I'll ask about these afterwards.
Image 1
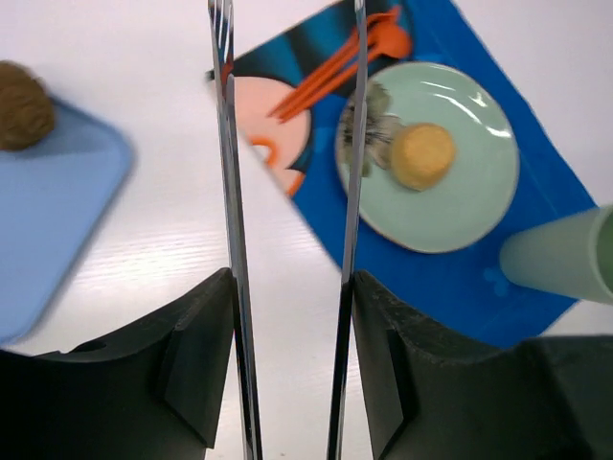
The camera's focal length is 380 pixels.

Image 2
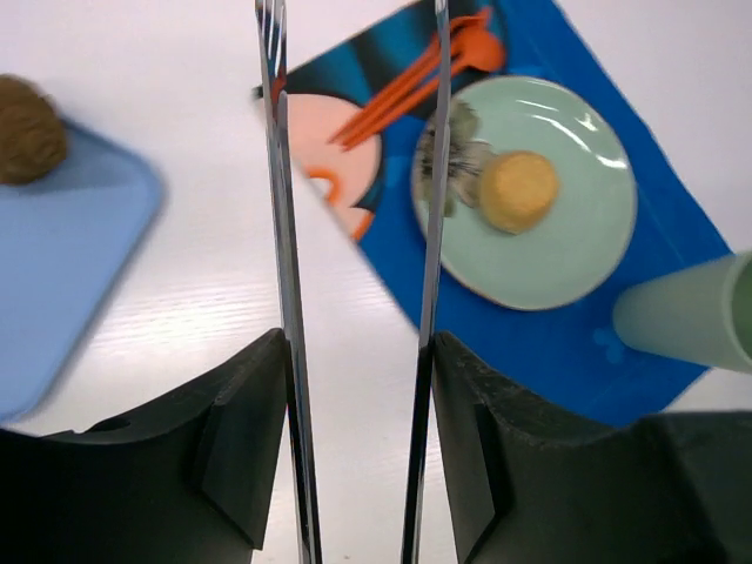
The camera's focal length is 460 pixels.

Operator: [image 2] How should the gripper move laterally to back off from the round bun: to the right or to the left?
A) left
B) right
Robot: A
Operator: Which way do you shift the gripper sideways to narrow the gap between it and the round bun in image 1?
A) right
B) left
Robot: A
